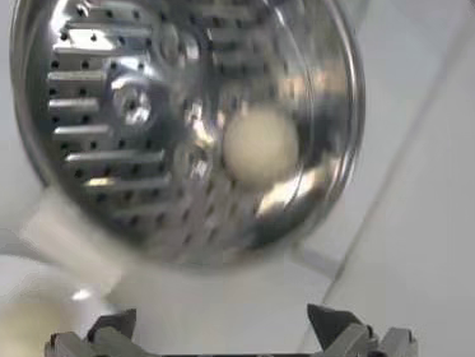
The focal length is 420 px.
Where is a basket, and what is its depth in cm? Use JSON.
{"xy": [178, 119], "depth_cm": 39.3}
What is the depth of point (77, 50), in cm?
35.9
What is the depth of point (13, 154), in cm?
47.6
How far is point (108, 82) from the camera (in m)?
0.37
